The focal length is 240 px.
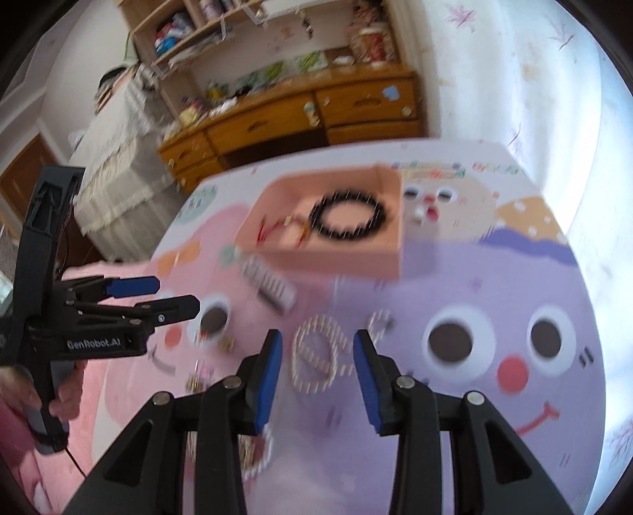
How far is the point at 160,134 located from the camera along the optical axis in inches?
37.53

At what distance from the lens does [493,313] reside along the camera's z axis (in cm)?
17.2

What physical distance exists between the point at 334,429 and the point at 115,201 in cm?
170.5

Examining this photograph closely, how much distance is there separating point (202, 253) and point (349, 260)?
9.58 inches

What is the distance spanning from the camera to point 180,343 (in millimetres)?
254

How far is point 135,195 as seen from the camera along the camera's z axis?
104.2cm

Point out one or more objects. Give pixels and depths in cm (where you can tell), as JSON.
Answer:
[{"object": "cartoon-printed table", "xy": [495, 285], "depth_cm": 18.5}, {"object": "black bead bracelet", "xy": [347, 216]}, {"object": "red string bracelet", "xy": [285, 230]}, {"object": "pearl necklace", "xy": [321, 357]}]

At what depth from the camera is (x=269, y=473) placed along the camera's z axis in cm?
14.9

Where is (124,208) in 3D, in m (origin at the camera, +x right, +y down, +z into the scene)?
(-1.223, -0.408, 1.131)

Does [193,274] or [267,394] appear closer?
[267,394]

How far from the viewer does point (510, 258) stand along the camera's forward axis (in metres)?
0.19

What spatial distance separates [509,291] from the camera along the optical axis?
0.577 ft

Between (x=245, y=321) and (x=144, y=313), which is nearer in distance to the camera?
(x=144, y=313)

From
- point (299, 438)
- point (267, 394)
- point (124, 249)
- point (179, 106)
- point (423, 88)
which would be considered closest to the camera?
point (267, 394)

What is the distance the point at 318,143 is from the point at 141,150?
950 millimetres

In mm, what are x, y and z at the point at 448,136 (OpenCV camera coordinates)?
(283, -296, 408)

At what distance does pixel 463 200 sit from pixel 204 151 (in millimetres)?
1051

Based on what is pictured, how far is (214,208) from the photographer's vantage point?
1.352 feet
